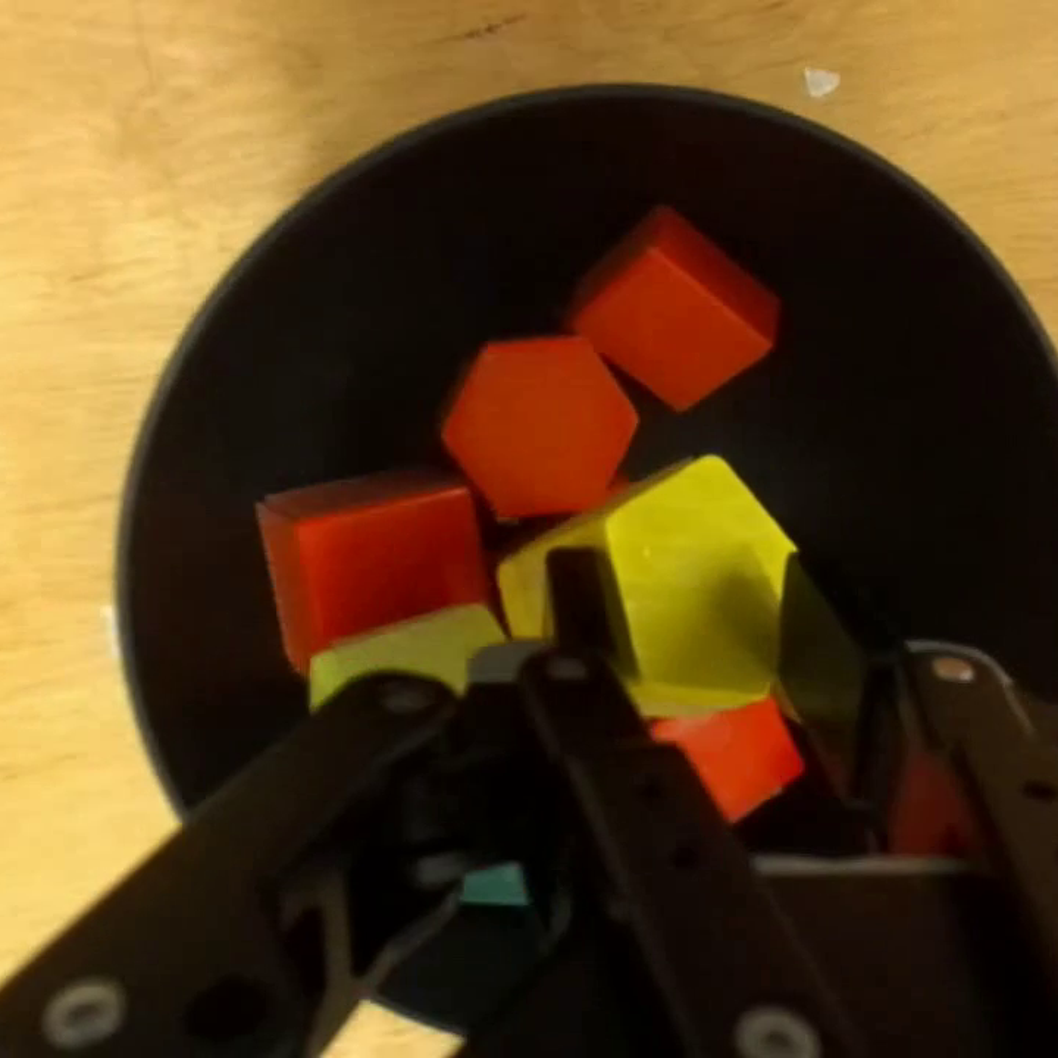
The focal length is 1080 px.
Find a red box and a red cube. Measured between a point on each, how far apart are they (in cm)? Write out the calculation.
Red box: pixel (394, 565), depth ~ 19.7 cm
Red cube: pixel (676, 324), depth ~ 20.9 cm
Gap across the image ~ 7.1 cm
Depth gap = 20.9 - 19.7 = 1.2 cm
Straight-line distance = sqrt(gap across the image**2 + depth gap**2) = sqrt(7.1**2 + 1.2**2) = 7.2 cm
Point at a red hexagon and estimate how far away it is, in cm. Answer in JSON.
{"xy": [541, 426], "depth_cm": 21.1}
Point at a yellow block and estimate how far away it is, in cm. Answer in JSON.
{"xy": [707, 565], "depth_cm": 17.1}
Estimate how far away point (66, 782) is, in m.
0.25
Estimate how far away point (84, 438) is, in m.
0.24
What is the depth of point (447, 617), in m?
0.19
